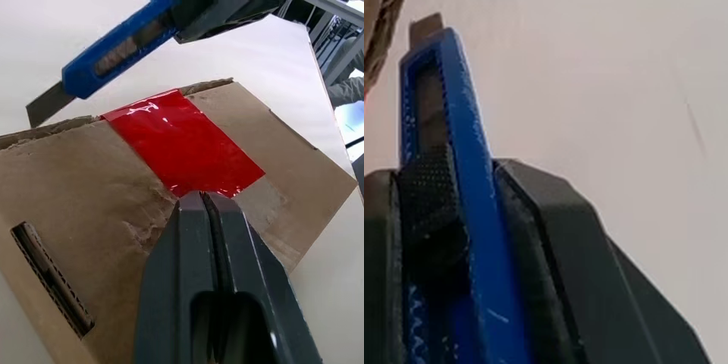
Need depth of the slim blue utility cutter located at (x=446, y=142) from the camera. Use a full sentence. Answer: The range from the camera to the slim blue utility cutter located at (x=446, y=142) is 93 mm.
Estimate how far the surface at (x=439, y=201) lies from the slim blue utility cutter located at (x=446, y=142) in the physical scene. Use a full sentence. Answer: From the slim blue utility cutter located at (x=446, y=142) to the surface at (x=439, y=201) it is 16 mm.
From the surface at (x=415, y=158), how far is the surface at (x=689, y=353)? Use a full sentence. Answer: The distance separating the surface at (x=415, y=158) and the surface at (x=689, y=353) is roughly 42 mm.
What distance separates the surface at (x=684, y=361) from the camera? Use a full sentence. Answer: As far as I can tell, the surface at (x=684, y=361) is 67 mm from the camera.
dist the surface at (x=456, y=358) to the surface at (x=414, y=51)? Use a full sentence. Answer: In the real scene, the surface at (x=456, y=358) and the surface at (x=414, y=51) are separated by 68 mm, point to point.
